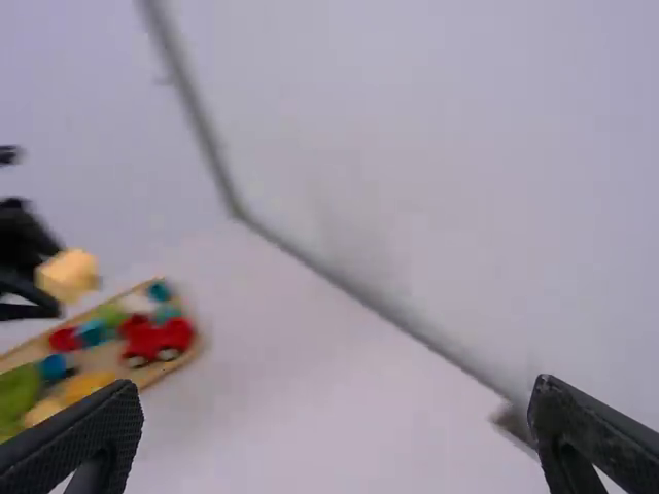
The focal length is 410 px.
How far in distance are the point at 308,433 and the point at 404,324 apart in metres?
0.185

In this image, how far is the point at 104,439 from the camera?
81 millimetres

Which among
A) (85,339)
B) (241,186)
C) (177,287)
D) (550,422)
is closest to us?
(550,422)

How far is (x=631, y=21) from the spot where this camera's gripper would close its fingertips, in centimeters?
21.7

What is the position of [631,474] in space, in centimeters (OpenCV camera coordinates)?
(4.8, 3.5, 6.3)

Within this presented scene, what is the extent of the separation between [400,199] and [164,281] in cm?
51.8

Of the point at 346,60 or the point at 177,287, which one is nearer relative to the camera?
the point at 346,60

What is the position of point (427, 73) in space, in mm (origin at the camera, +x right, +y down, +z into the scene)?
(71, -131, 296)

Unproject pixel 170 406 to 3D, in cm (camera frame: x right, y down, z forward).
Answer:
(-18.9, 18.2, 47.4)

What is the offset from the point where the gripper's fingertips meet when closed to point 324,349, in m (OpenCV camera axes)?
(-0.008, 0.084, 0.399)

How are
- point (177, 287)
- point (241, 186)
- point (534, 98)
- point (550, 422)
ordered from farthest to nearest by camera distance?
1. point (241, 186)
2. point (177, 287)
3. point (534, 98)
4. point (550, 422)

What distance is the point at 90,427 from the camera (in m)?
0.076

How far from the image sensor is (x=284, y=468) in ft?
1.220

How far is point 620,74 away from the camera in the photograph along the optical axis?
7.80 inches

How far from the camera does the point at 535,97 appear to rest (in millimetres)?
238

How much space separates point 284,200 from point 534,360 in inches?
16.59

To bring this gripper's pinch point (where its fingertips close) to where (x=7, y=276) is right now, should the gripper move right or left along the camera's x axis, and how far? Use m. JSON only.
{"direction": "left", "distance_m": 0.238}

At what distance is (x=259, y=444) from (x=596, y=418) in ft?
1.267

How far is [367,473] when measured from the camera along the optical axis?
35.0cm

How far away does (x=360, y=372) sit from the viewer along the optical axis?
0.450 m

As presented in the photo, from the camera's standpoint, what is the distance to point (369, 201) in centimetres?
44.5

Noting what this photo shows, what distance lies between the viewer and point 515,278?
12.75 inches

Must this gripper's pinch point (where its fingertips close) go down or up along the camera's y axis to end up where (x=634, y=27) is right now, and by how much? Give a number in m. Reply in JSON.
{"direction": "up", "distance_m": 0.139}

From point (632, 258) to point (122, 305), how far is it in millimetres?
692

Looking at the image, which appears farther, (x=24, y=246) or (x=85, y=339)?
(x=85, y=339)

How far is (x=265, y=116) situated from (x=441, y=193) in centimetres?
31.2
